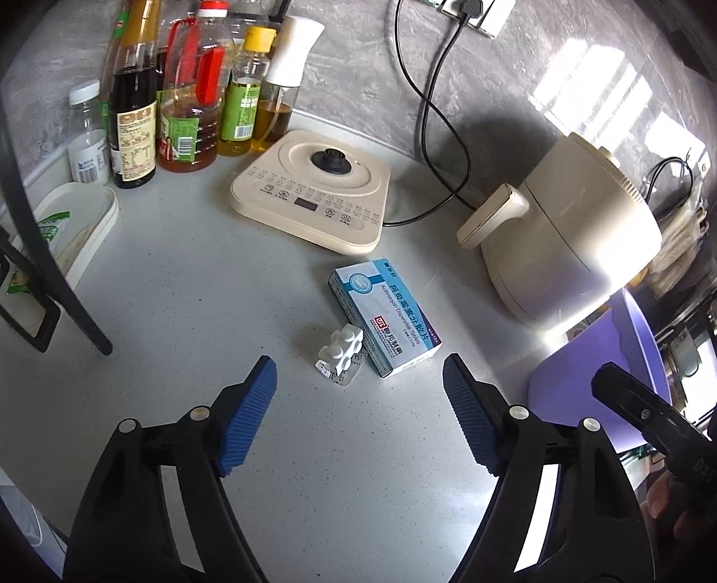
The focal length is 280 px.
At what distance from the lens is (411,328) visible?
240mm

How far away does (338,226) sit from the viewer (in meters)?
0.276

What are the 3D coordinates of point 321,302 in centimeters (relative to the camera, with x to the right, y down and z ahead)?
(-3.3, 1.3, 24.9)

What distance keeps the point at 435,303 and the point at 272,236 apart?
19.4 centimetres

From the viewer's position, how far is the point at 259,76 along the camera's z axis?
25.4 centimetres

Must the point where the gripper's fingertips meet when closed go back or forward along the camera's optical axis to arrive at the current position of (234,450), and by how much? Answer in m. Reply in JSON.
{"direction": "back", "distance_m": 0.066}

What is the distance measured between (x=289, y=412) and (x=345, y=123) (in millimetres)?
413

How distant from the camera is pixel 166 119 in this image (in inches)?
8.33

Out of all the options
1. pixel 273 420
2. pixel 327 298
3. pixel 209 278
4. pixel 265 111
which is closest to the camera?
pixel 273 420

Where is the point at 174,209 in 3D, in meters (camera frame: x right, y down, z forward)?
(-0.196, -0.084, 0.240)

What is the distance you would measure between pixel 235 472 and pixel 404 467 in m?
0.128

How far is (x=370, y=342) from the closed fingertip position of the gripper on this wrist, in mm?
96

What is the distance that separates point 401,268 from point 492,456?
0.878 ft

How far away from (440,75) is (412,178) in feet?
0.614

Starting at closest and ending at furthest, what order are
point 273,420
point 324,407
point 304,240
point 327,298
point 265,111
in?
1. point 273,420
2. point 324,407
3. point 327,298
4. point 304,240
5. point 265,111

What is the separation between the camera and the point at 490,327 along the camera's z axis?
1.058ft

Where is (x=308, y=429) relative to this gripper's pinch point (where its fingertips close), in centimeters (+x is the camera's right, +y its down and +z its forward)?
(-3.5, 6.8, 4.9)

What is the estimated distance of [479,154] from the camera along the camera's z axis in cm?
39.8

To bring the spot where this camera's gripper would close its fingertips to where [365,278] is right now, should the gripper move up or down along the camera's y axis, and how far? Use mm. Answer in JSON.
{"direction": "up", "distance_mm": 44}

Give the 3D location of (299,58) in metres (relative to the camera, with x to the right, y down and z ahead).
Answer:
(-0.076, -0.296, 0.260)

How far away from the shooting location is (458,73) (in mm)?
299

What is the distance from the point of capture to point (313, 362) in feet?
0.698

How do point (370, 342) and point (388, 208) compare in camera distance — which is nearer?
point (370, 342)

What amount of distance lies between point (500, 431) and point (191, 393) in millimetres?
188

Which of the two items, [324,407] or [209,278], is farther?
[209,278]

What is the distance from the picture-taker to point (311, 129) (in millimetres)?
389

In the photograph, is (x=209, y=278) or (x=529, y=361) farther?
(x=529, y=361)
